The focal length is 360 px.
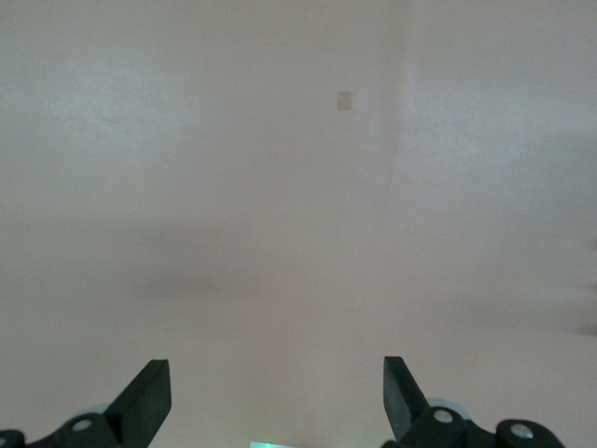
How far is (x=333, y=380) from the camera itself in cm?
65.4

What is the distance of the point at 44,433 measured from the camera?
68.7cm

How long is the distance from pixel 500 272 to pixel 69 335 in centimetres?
77.8

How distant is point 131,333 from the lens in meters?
0.653

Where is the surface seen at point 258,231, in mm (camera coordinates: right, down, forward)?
(-73, 7, 620)

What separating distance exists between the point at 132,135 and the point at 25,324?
0.403 metres

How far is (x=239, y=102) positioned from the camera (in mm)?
590

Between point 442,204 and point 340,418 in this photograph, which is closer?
point 442,204

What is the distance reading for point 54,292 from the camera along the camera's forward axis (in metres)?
0.647

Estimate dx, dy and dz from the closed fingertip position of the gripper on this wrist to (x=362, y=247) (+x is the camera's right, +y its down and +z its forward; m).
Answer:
(0.114, -0.029, 0.454)

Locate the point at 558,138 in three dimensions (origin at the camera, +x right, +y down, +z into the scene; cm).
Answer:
(41.8, -14.6, 58.3)

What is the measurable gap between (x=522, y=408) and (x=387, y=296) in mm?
327

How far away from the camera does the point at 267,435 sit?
0.673 metres

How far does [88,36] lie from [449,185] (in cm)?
64.0

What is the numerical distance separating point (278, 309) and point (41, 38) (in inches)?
23.42

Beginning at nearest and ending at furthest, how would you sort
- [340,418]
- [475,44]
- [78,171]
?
[475,44] < [78,171] < [340,418]

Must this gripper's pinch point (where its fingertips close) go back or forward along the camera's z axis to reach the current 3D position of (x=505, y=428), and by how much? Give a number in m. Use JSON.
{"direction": "back", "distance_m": 0.067}

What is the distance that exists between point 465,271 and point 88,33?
741 mm

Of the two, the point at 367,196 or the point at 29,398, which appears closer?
the point at 367,196

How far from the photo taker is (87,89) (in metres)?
0.595

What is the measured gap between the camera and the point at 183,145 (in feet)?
1.979

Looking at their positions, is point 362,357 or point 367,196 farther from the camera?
point 362,357

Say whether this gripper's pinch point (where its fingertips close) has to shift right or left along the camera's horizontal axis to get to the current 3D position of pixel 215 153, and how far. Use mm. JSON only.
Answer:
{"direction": "left", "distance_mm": 134}

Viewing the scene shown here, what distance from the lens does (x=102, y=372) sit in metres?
0.666

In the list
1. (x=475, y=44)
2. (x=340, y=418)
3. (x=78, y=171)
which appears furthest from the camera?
(x=340, y=418)

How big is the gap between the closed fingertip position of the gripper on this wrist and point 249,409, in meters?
0.579

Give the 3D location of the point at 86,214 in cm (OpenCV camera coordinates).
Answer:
(-37.5, -2.4, 62.5)
